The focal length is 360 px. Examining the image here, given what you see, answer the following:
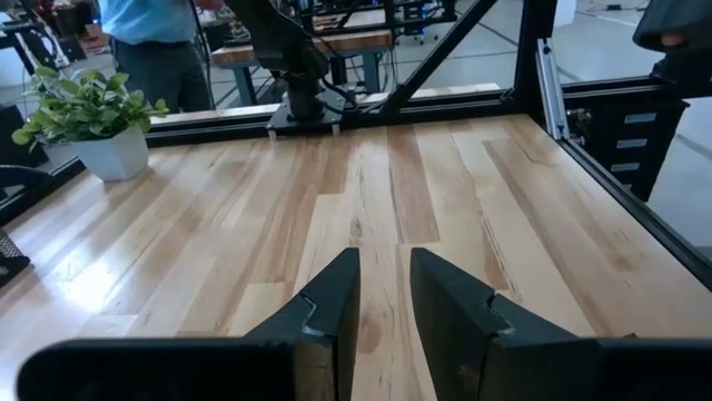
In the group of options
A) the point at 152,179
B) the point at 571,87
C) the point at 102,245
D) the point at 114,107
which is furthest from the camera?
the point at 571,87

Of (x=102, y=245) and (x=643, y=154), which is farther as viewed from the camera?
(x=643, y=154)

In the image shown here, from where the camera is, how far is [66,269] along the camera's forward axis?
1.241 feet

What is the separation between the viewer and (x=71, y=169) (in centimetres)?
57.4

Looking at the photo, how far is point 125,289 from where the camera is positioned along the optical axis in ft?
1.117

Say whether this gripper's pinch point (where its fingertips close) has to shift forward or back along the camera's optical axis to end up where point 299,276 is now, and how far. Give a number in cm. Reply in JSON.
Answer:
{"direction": "forward", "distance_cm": 21.9}

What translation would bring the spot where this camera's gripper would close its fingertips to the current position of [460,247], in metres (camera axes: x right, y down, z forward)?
(0.085, 0.022, 0.227)

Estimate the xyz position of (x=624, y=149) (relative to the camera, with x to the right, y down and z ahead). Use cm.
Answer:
(44.9, -9.1, 60.1)

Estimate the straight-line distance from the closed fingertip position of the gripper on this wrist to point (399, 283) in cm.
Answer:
20.6

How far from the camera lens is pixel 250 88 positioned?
1.657 meters

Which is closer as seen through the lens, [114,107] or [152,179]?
[114,107]

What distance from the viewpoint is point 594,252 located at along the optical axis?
12.29 inches

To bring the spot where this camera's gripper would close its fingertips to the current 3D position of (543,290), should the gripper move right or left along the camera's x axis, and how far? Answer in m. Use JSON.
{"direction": "right", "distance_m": 0.136}

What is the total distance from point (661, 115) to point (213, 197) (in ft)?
2.274

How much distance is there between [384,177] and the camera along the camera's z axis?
467 mm

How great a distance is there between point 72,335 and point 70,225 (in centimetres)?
21.8

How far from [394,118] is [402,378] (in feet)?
1.479

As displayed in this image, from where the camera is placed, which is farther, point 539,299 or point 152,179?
point 152,179

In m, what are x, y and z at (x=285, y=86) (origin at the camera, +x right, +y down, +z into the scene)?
(-0.122, -0.195, 0.599)

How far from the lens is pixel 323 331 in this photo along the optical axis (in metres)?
0.060

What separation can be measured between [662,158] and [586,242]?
42.5 centimetres

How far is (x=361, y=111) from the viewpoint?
60.8 centimetres

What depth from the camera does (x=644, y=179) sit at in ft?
2.045

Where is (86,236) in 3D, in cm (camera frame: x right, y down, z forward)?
(-32.6, 3.9, 42.7)

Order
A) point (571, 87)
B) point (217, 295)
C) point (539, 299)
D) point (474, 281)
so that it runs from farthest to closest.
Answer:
point (571, 87) → point (217, 295) → point (539, 299) → point (474, 281)

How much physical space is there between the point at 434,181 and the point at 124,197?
425 millimetres

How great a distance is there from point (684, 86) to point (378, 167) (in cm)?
50.4
